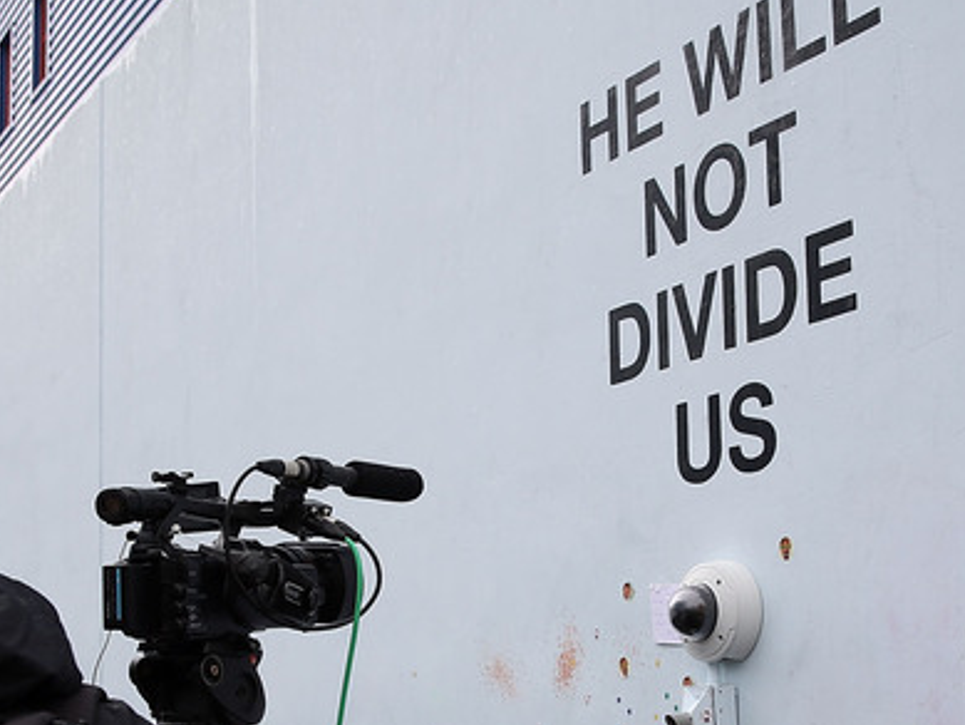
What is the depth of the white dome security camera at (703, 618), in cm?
271.1
